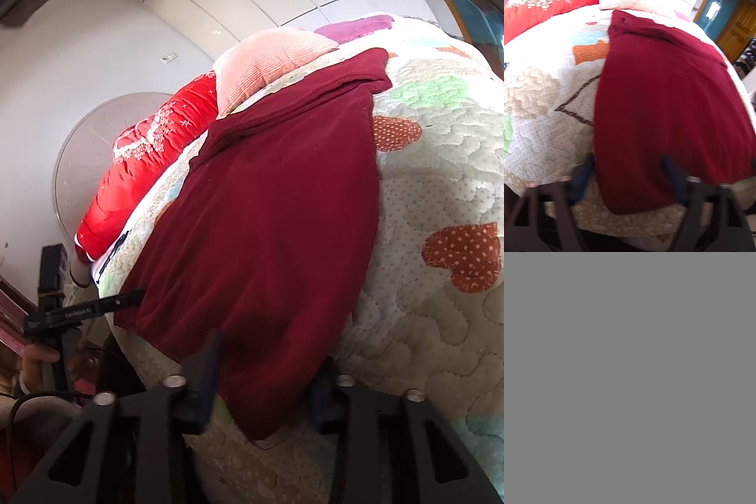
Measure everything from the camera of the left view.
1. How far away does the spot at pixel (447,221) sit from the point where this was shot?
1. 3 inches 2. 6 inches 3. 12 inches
1
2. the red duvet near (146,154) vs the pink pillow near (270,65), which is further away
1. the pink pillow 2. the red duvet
2
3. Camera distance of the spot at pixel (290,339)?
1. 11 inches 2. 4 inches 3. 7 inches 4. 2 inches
2
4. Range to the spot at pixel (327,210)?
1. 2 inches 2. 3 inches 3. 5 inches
3
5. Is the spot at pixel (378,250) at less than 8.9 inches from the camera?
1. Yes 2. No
1
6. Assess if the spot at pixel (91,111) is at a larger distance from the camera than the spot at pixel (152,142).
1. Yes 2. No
1
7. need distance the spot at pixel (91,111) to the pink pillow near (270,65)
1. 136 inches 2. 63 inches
2
